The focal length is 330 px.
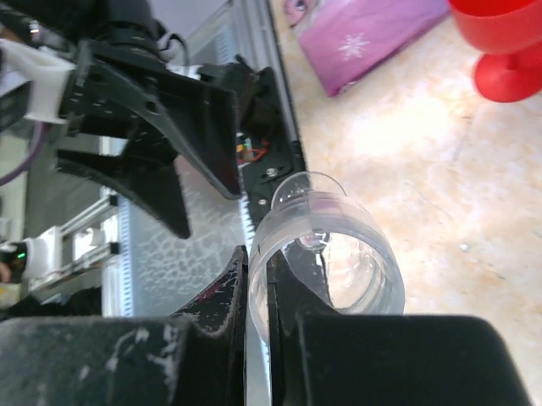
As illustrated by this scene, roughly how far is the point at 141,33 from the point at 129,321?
0.924 feet

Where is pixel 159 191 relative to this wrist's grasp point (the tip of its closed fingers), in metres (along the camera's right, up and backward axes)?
(-0.092, 0.032, -0.135)

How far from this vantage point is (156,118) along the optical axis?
0.207m

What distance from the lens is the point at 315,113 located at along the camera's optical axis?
19.68 inches

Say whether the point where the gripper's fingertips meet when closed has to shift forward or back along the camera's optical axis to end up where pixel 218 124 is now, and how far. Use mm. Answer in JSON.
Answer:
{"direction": "forward", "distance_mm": 89}

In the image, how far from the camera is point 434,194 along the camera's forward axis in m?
0.382

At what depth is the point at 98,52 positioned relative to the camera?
0.185m

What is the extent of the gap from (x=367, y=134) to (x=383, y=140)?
0.084ft

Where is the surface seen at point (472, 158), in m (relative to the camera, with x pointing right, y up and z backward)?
(0.222, 0.052, -0.363)

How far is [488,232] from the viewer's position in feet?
1.129

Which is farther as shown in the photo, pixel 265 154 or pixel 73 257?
pixel 73 257

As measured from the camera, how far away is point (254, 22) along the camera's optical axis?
0.610m

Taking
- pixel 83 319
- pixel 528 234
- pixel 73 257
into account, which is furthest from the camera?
pixel 73 257

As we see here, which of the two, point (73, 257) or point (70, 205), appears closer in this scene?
point (73, 257)

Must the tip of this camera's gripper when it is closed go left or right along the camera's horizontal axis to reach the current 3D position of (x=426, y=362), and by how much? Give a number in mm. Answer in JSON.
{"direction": "right", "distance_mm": 18}

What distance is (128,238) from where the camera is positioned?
75.4 centimetres

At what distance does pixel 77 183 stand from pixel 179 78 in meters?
3.098

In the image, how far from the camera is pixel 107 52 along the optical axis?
0.188 metres

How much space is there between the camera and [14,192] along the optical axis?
3.476m

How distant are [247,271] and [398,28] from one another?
42.7cm

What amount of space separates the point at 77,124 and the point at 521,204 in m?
0.408

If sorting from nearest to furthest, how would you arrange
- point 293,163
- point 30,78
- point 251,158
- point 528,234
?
1. point 30,78
2. point 528,234
3. point 293,163
4. point 251,158

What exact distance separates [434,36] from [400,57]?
0.043 m

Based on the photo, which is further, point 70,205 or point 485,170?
point 70,205

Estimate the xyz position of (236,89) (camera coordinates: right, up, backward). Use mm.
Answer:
(-44, 151, -428)

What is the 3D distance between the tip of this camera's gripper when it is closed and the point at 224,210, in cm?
43.6

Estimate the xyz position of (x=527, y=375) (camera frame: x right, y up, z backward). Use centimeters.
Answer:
(24.1, -16.0, -30.9)
